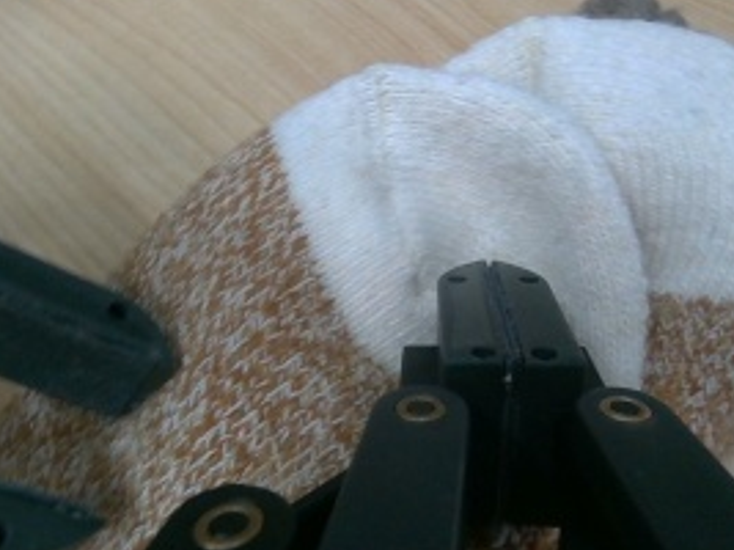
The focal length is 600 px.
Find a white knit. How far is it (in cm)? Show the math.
Pixel: (452, 174)
Endpoints: (301, 212), (633, 233)
Apparent span = √((633 − 301)² + (233 − 212)²) = 333 px
True span ≈ 5.1 cm
Distance from the camera = focal length × true span ÷ apparent span = 600 × 5.1 ÷ 333 = 9.2 cm
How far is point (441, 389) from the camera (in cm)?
7.1
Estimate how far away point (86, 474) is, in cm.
10.1
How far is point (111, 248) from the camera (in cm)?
16.7
